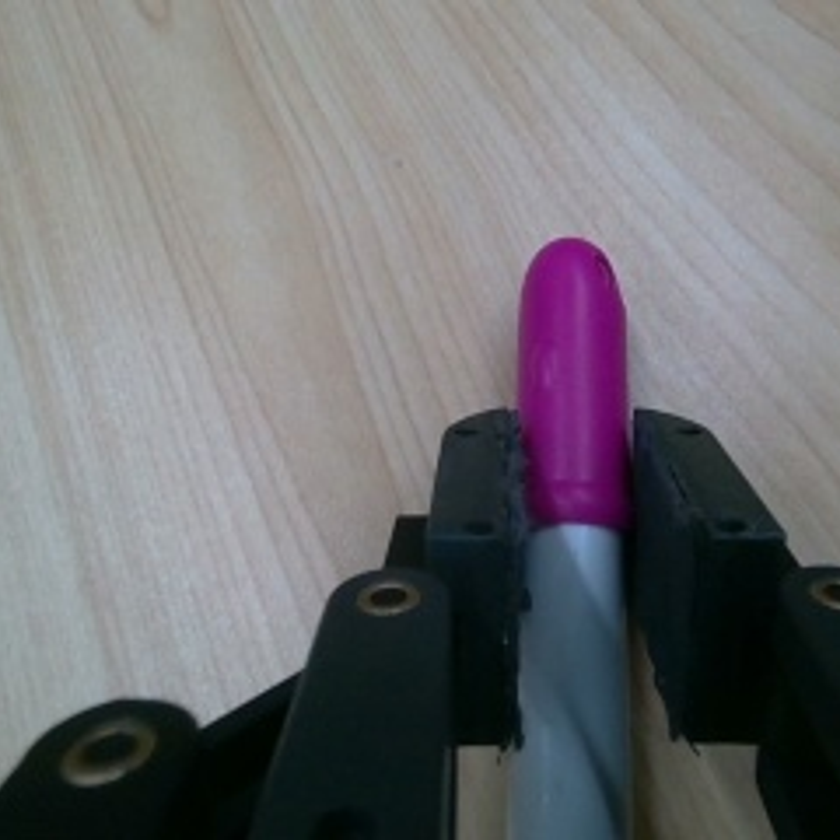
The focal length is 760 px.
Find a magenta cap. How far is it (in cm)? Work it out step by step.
Pixel: (568, 365)
Opposite edges: (519, 383), (624, 383)
Size in pixels = 624 − 519 = 105 px
True size ≈ 1.3 cm
Distance = focal length × true size / size in pixels = 760 × 1.3 / 105 = 9.4 cm
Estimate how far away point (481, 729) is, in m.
0.07
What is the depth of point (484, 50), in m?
0.15
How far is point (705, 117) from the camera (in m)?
0.15
